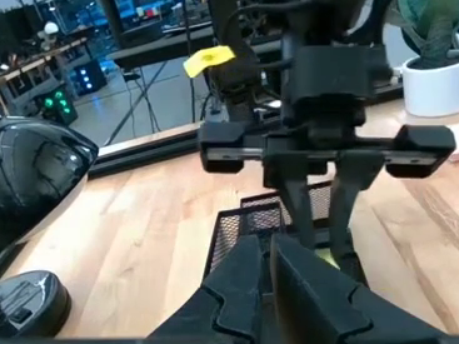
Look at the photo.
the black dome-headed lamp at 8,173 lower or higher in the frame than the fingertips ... higher
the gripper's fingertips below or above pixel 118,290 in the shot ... above
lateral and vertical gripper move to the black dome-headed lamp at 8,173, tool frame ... left 19 cm and down 5 cm
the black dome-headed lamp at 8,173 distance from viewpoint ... 33 cm
